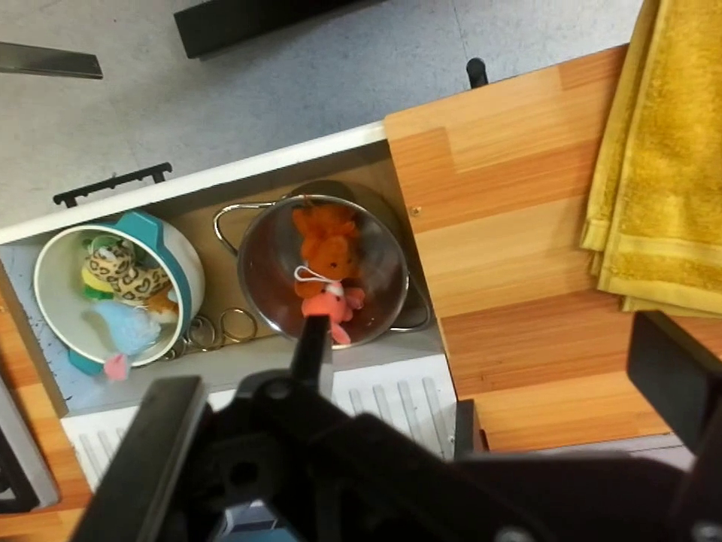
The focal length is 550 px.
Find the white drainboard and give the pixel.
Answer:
(393,395)

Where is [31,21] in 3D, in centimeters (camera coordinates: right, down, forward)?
(-55.8, -42.5, 97.3)

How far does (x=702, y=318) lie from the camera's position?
32.8 centimetres

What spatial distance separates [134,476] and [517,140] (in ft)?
0.952

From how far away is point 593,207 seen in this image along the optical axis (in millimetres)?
316

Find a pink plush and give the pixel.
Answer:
(327, 308)

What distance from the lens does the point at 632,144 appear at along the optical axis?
0.296 metres

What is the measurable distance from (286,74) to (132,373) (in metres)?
0.587

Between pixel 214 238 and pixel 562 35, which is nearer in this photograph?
pixel 214 238

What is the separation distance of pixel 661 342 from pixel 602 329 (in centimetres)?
23.1

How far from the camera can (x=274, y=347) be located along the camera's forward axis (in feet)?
1.589

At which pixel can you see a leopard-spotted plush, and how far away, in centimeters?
(123,272), 44.9 centimeters

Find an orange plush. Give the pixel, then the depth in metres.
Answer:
(327, 241), 0.431 metres

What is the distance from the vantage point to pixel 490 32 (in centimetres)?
82.9

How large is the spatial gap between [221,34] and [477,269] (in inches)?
27.30

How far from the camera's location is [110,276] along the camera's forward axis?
449mm

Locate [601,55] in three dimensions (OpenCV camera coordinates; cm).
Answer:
(13.3, -11.9, 29.9)

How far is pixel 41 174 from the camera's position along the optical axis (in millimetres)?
1057

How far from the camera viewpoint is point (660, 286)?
0.313m

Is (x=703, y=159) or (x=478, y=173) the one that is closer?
(x=703, y=159)

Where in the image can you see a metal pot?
(269, 272)
